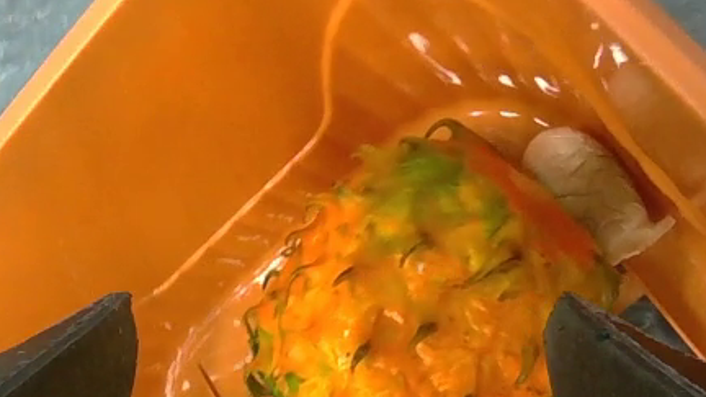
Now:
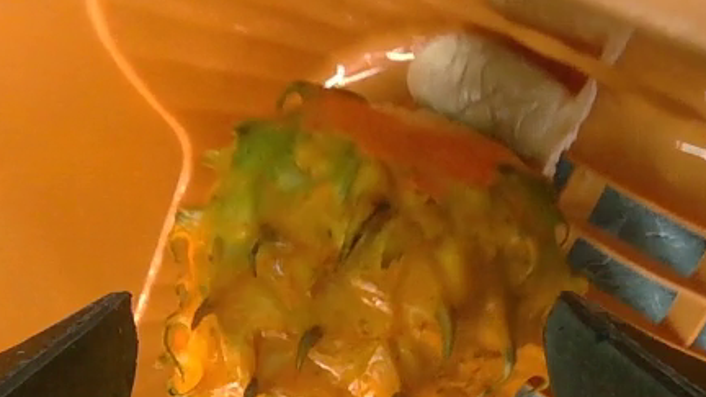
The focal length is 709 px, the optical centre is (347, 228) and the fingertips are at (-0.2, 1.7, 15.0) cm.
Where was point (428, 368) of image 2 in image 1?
[495, 385]
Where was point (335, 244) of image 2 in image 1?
[469, 268]
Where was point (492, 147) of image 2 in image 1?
[586, 237]
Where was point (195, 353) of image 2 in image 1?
[309, 303]
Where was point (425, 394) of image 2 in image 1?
out of view
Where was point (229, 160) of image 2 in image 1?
[389, 163]
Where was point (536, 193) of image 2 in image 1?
[610, 287]
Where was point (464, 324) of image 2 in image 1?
[536, 364]
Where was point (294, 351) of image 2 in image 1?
[408, 334]
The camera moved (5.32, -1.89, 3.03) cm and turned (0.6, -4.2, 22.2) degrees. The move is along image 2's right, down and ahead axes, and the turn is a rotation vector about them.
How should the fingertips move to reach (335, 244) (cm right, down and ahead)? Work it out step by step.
In image 1: (469, 268)
Lens distortion: small
Without the rotation = (469, 268) rotated by (-0.6, 4.2, -22.2) degrees = (530, 216)
Disparity in x = 530 - 335 = 195 px
Pixels from centre = 530 - 347 = 183 px
Depth = (focal length × move right - pixels from centre × move ahead) / disparity = (709 × 5.32 - 183 × 3.03) / 195 = (3771.88 - 554.49) / 195 = 3217.39 / 195 = 16.5 cm
Right of the camera = (x - centre x) × depth / focal length = (335 - 347) × 16.5 / 709 = -0.3 cm
Down from the camera = (y - centre y) × depth / focal length = (244 - 228) × 16.5 / 709 = 0.4 cm
Offset = (right, down, depth) - fingertips = (-0.3, 0.4, 16.5) - (-0.2, 1.7, 15.0) = (-0.1, -1.3, 1.5) cm
Would closing now pinch that exact spot? no
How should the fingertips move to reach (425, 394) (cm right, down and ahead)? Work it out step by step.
In image 1: out of view, so can't triangulate
Depth ≈ 15.8 cm
Right of the camera = (x - centre x) × depth / focal length = (425 - 347) × 15.8 / 709 = 1.7 cm
Down from the camera = (y - centre y) × depth / focal length = (394 - 228) × 15.8 / 709 = 3.7 cm
Offset = (right, down, depth) - fingertips = (1.7, 3.7, 15.8) - (-0.2, 1.7, 15.0) = (1.9, 2.0, 0.8) cm
Would closing now pinch that exact spot? no
